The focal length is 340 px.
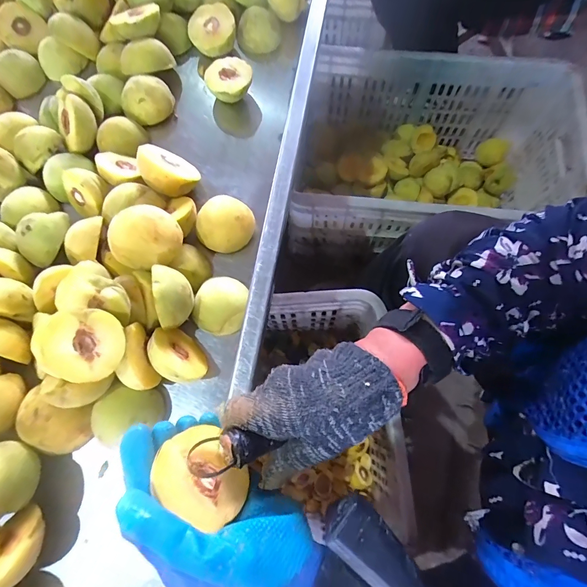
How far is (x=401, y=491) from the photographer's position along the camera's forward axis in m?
0.442

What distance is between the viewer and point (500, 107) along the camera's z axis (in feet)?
2.417

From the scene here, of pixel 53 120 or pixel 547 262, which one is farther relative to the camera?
pixel 53 120

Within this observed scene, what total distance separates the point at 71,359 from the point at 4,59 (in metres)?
0.457

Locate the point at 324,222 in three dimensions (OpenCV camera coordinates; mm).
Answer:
(60, -136, 659)

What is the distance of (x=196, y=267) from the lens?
0.375m

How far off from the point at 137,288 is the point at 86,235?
0.082 m

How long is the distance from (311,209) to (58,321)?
1.418ft

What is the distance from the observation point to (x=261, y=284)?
33.7 cm

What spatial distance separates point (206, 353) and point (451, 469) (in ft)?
1.804

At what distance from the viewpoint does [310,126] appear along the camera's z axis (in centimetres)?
74.8

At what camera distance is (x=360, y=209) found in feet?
1.914

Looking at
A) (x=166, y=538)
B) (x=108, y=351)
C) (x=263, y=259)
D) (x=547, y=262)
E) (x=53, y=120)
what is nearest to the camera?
(x=166, y=538)

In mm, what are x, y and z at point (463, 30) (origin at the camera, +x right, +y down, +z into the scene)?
(401, -621, 811)

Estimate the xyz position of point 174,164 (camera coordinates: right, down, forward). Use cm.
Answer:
(-13.8, -14.8, 39.6)

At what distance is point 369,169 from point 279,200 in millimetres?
433

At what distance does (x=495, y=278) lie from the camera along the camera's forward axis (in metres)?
0.259

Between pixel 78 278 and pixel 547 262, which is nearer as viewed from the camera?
pixel 547 262

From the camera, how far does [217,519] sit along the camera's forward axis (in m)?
0.219

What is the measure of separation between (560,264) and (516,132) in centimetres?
65.6

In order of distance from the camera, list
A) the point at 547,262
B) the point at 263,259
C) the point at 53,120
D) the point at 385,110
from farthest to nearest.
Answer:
the point at 385,110
the point at 53,120
the point at 263,259
the point at 547,262

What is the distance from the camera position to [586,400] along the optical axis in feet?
0.693

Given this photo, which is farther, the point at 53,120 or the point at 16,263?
the point at 53,120
